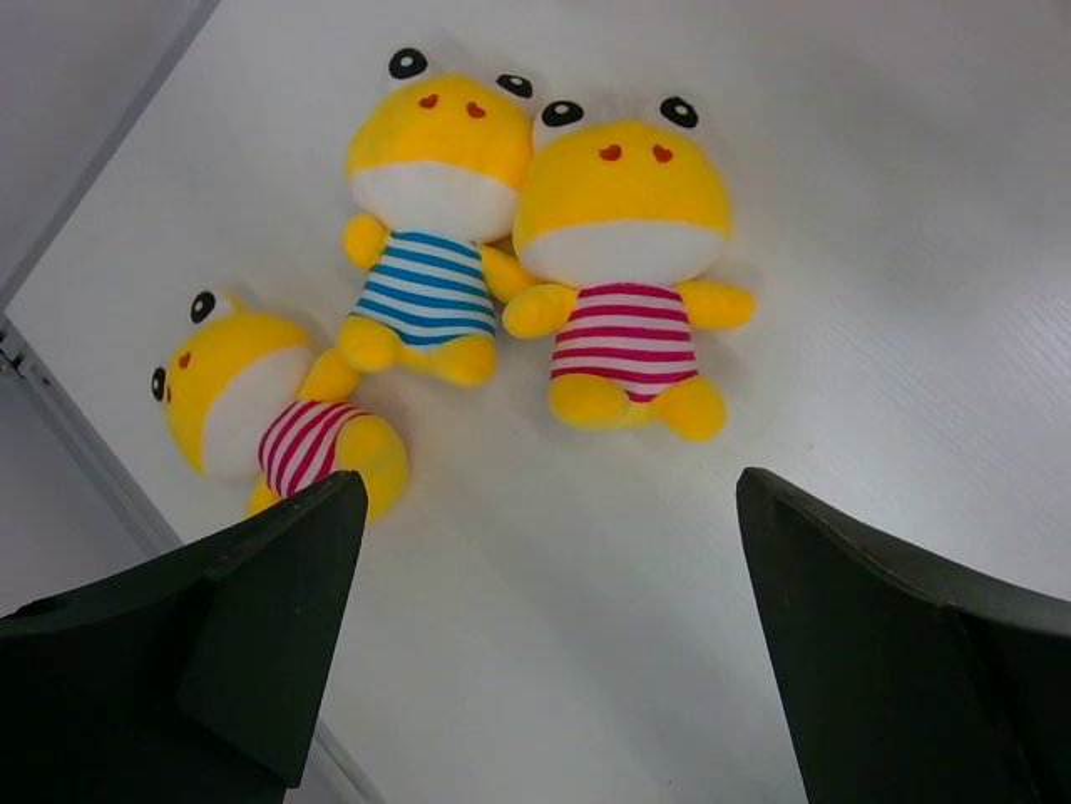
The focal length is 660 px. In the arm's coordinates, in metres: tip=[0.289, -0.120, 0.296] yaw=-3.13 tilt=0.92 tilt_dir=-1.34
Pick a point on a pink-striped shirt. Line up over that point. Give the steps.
Pink-striped shirt: at (626, 334)
Going straight down, the gripper lands at: (677, 439)
Gap right in the picture: about -0.019 m
Gap up in the picture: about 0.059 m
Picture right, in the arm's axes = (cos(yaw), sin(yaw)) = (cos(-3.13), sin(-3.13)) = (-1.000, -0.012)
Picture up, in the arm's axes = (-sin(yaw), cos(yaw)) = (0.012, -1.000)
Move = gap right * picture right + gap up * picture up = -0.019 * (-1.000, -0.012) + 0.059 * (0.012, -1.000) = (0.020, -0.059) m
Target = tip + move = (0.289, -0.120) + (0.020, -0.059) = (0.309, -0.179) m
Length of the move = sqrt(0.020^2 + (-0.059)^2) = 0.062 m
Lined up already (within 0.02 m)? 0.062 >= 0.02, so no
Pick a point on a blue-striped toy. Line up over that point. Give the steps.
Blue-striped toy: at (437, 163)
Going straight down, the gripper lands at: (677, 439)
Gap right in the picture: about -0.119 m
Gap up in the picture: about 0.156 m
Picture right, in the arm's axes = (cos(yaw), sin(yaw)) = (cos(-3.13), sin(-3.13)) = (-1.000, -0.012)
Picture up, in the arm's axes = (-sin(yaw), cos(yaw)) = (0.012, -1.000)
Move = gap right * picture right + gap up * picture up = -0.119 * (-1.000, -0.012) + 0.156 * (0.012, -1.000) = (0.121, -0.155) m
Target = tip + move = (0.289, -0.120) + (0.121, -0.155) = (0.410, -0.275) m
Length of the move = sqrt(0.121^2 + (-0.155)^2) = 0.197 m
Lined up already (within 0.02 m)? 0.197 >= 0.02, so no
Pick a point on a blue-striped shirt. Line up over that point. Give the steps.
Blue-striped shirt: at (425, 288)
Going straight down, the gripper lands at: (677, 439)
Gap right in the picture: about -0.137 m
Gap up in the picture: about 0.091 m
Picture right, in the arm's axes = (cos(yaw), sin(yaw)) = (cos(-3.13), sin(-3.13)) = (-1.000, -0.012)
Picture up, in the arm's axes = (-sin(yaw), cos(yaw)) = (0.012, -1.000)
Move = gap right * picture right + gap up * picture up = -0.137 * (-1.000, -0.012) + 0.091 * (0.012, -1.000) = (0.138, -0.089) m
Target = tip + move = (0.289, -0.120) + (0.138, -0.089) = (0.427, -0.209) m
Length of the move = sqrt(0.138^2 + (-0.089)^2) = 0.164 m
Lined up already (within 0.02 m)? 0.164 >= 0.02, so no
